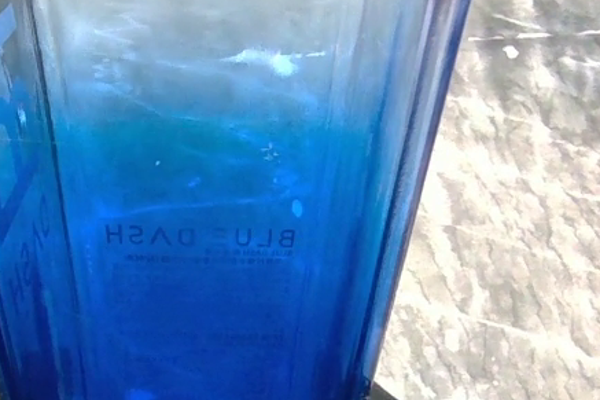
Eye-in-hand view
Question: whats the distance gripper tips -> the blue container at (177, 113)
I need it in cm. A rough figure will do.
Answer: 9

